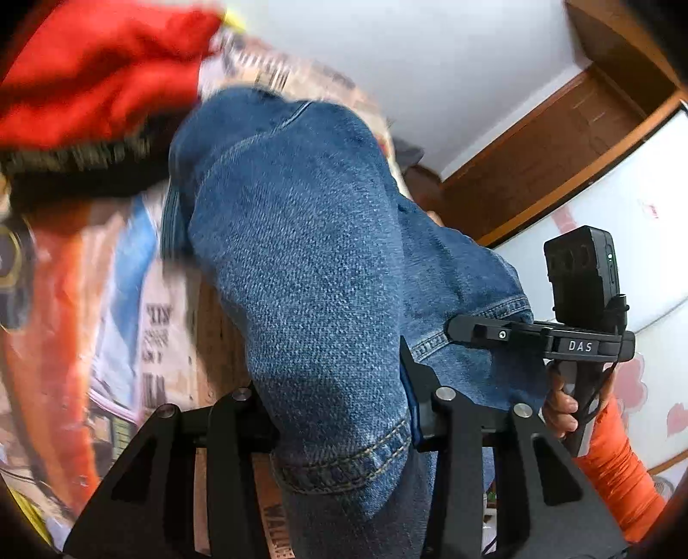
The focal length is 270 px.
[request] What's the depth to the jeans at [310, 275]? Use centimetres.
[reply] Approx. 7.2 cm.
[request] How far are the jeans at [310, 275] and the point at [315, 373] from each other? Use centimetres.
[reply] Approx. 2.6 cm.
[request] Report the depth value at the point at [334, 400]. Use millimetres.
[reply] Approx. 61 mm.
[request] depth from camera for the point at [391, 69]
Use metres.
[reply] Approx. 1.156 m.
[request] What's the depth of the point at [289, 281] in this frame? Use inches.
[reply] Approx. 2.8 in.
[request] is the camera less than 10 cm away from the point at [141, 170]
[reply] No.
